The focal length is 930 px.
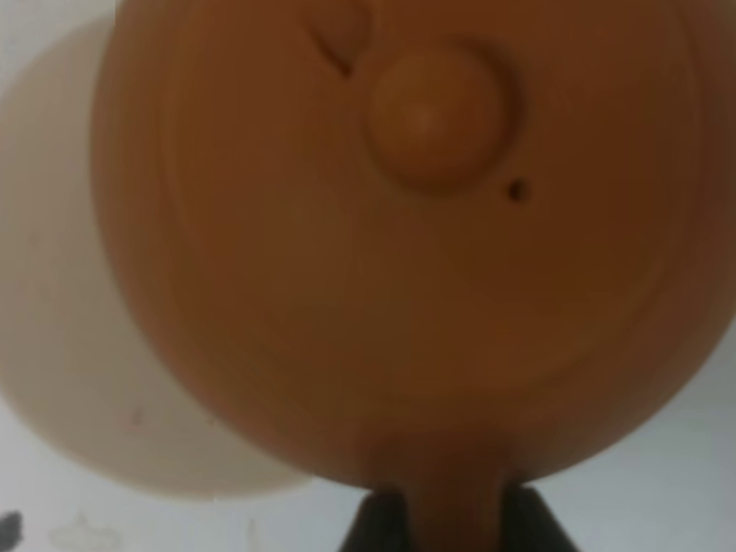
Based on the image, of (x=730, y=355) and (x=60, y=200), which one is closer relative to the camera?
(x=60, y=200)

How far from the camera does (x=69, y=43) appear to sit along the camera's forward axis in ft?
0.708

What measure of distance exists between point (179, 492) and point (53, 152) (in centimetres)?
8.2

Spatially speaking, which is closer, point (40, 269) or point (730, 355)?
point (40, 269)

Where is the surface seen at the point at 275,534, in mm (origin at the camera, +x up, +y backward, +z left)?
(-63, -228, 22)

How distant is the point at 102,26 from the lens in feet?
0.702

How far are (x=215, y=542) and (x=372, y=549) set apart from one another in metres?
0.137

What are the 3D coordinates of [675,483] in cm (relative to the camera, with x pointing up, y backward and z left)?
(-5.5, -24.4, -8.1)

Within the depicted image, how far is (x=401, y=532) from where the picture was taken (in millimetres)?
103

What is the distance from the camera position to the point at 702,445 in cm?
24.5

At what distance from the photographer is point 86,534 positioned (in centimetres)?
22.1

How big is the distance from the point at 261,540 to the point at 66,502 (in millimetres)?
46

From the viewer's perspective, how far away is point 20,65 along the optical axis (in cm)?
21.7

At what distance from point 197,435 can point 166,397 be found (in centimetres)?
1.2

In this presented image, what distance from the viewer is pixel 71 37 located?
21.7 centimetres

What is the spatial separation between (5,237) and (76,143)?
26 mm

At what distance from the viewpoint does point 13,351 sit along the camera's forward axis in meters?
0.213

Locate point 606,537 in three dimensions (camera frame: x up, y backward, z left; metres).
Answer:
(-0.068, -0.241, -0.062)

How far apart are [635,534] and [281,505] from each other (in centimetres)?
9.3

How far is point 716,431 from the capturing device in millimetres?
245

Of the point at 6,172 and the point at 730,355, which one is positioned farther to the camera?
the point at 730,355
